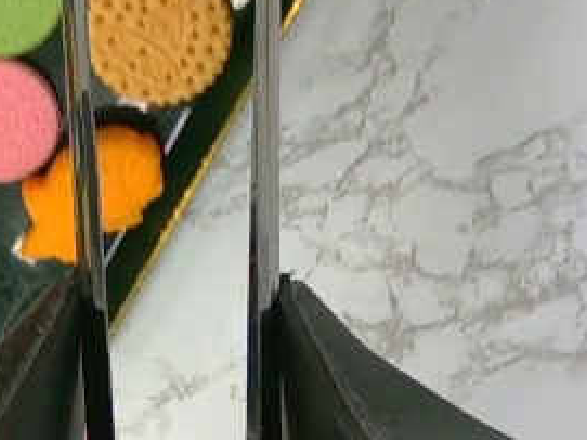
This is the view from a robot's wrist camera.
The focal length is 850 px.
Between the spot at pixel (416,430) and the spot at pixel (7,137), the greater distance from the camera belongs to the spot at pixel (7,137).
Between the spot at pixel (31,44) and the spot at pixel (349,174), the greater distance from the camera belongs to the spot at pixel (349,174).
Between the spot at pixel (514,9) and the spot at pixel (397,14), the distance is four centimetres.
Looking through the camera, the spot at pixel (397,14) is about twenty-nine centimetres away.
Going straight from the spot at pixel (31,44) to the spot at pixel (237,79) covers seven centimetres.
The spot at pixel (514,9) has a depth from the camera of twenty-nine centimetres.
The picture puts the spot at pixel (237,79) at a depth of twenty-seven centimetres.
